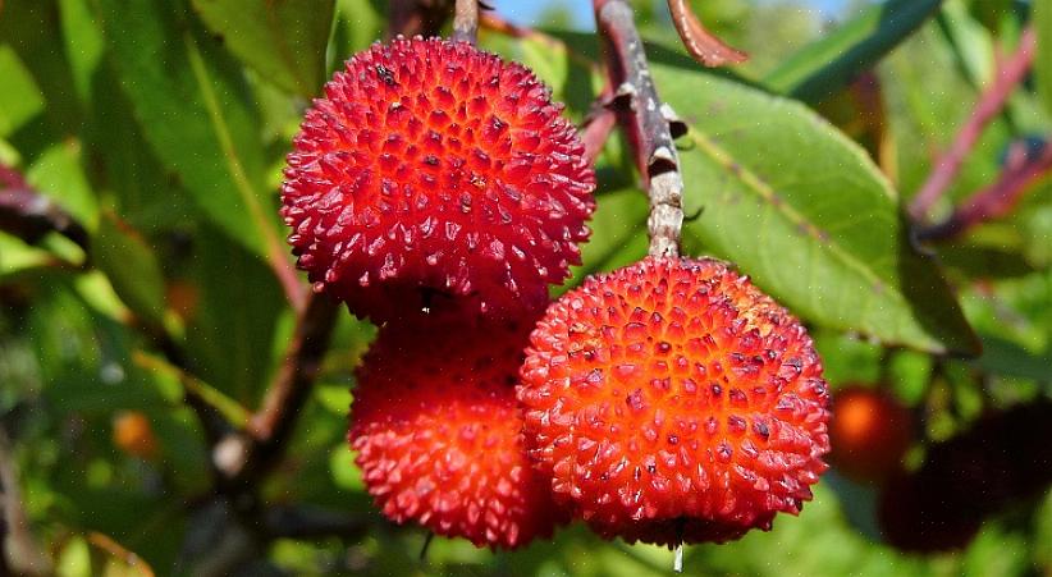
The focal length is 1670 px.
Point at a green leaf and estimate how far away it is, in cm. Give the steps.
Position in the image: (806, 216)
Endpoints: (653, 71), (973, 352)
Size in pixels = √((973 - 653)² + (352 - 71)²) = 426 px
Actual size ≈ 3.5 cm
Depth = focal length × actual size / size in pixels = 1670 × 3.5 / 426 = 13.7 cm
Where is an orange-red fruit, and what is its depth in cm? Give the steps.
Position in the image: (675, 404)
Endpoints: (526, 353), (823, 453)
Size in pixels = √((823 - 526)² + (453 - 353)²) = 313 px
Actual size ≈ 2.1 cm
Depth = focal length × actual size / size in pixels = 1670 × 2.1 / 313 = 11.2 cm
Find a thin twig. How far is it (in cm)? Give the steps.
Position in the image: (974, 124)
Endpoints: (913, 216), (1033, 30)
Size in pixels = √((1033 - 913)² + (216 - 30)²) = 221 px
Actual size ≈ 2.9 cm
Depth = focal length × actual size / size in pixels = 1670 × 2.9 / 221 = 21.9 cm
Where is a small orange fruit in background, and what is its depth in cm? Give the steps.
Position in the image: (869, 434)
Endpoints: (864, 387), (873, 481)
Size in pixels = √((873 - 864)² + (481 - 387)²) = 94 px
Actual size ≈ 1.2 cm
Depth = focal length × actual size / size in pixels = 1670 × 1.2 / 94 = 21.3 cm
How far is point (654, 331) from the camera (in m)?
0.114
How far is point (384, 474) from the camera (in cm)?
12.6
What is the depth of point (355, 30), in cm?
15.6
